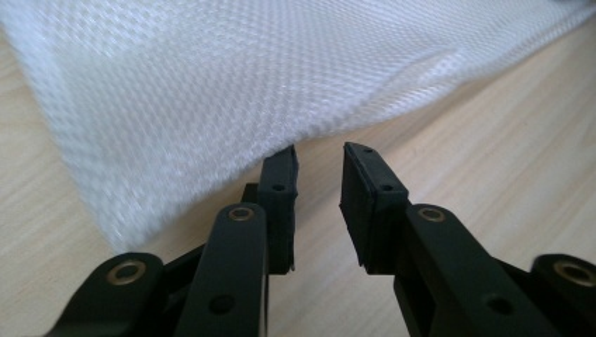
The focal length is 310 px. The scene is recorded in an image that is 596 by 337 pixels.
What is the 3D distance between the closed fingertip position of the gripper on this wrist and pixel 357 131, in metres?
0.052

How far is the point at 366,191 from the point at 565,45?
0.690 ft

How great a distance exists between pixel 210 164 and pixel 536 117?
0.611 feet

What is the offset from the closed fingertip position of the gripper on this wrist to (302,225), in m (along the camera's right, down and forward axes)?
(-0.008, 0.024, 0.028)

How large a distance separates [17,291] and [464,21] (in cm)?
25.5

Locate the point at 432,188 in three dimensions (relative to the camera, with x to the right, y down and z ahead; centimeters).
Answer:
(6.8, 1.0, 15.5)

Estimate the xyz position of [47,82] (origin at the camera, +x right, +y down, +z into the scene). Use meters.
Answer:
(-0.096, -0.033, 0.116)

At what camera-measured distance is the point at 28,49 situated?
0.386 ft

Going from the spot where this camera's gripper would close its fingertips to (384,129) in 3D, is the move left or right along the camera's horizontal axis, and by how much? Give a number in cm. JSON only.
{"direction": "right", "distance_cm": 3.5}

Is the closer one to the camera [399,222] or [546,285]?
[546,285]

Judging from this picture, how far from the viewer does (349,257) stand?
14.0cm

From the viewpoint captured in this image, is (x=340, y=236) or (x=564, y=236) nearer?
(x=340, y=236)

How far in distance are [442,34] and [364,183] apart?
0.452 feet

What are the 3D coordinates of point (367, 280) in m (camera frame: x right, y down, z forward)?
(0.032, 0.051, 0.138)

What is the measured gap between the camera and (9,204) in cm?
12.2

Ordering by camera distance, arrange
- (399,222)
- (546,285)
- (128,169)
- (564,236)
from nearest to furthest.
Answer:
1. (546,285)
2. (399,222)
3. (128,169)
4. (564,236)

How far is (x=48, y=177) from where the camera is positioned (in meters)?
0.127

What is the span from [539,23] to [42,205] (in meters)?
0.286

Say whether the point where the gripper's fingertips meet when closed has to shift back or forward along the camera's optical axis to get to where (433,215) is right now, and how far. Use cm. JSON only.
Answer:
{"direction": "back", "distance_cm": 3.9}

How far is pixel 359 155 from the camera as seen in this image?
9.4 centimetres

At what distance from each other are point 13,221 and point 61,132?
44 millimetres

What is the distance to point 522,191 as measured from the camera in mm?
164

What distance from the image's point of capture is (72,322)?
0.046m

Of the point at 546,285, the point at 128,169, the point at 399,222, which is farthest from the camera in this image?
the point at 128,169

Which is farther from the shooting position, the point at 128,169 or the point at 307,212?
the point at 307,212

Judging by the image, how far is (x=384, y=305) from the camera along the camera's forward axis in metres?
0.137

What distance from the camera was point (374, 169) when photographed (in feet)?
0.281
